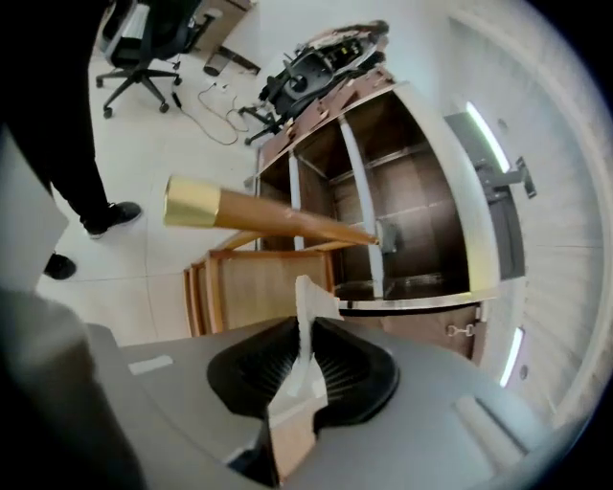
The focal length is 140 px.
**Need depth of the wooden post @ <279, 215> from the camera. Use millimeters.**
~118 mm.

**Is the point at <367, 146> more than 1000 mm from where the picture was taken? Return a boolean.**
False

**How far is the point at <207, 177> from me, looking through this camera, in millimeters?**
~753 mm.

**does the camera sit more than 600 mm from the point at <378, 231>
Return a boolean.**
False

